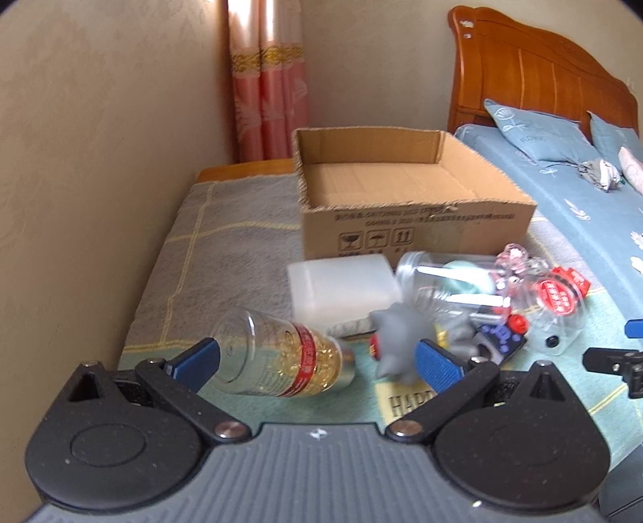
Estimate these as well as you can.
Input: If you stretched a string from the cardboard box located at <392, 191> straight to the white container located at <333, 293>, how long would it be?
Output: approximately 216 millimeters
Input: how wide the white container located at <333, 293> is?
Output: approximately 82 millimeters
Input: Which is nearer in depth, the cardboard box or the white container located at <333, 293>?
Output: the white container
